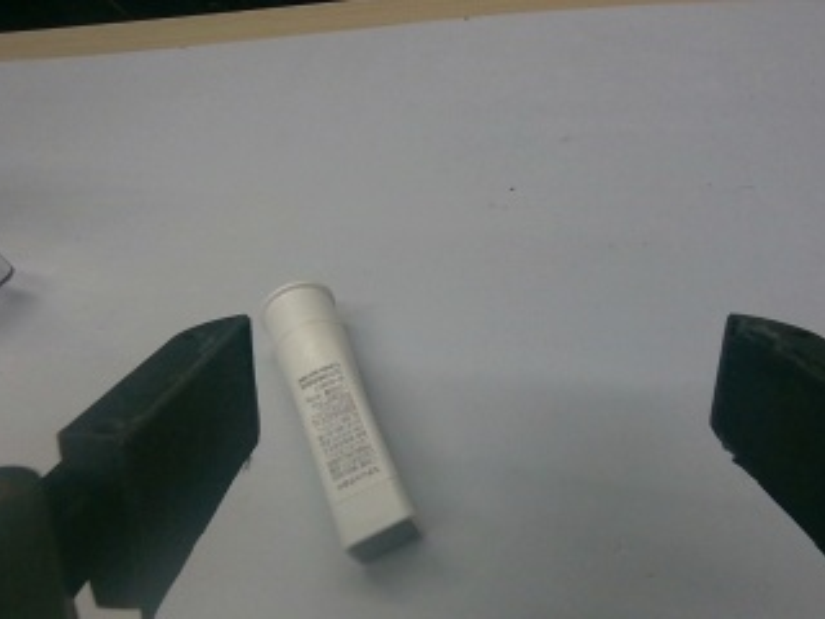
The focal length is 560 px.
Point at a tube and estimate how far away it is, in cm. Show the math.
Location: (339, 426)
Edges: (307, 430), (370, 408)
Size in the image = sqrt((370 - 307)^2 + (430 - 408)^2) = 67 px
Actual size: about 1.9 cm
Distance from the camera = focal length * actual size / size in the image = 560 * 1.9 / 67 = 15.9 cm
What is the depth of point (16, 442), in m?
0.201
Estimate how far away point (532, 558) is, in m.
0.149
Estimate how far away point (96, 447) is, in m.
0.061
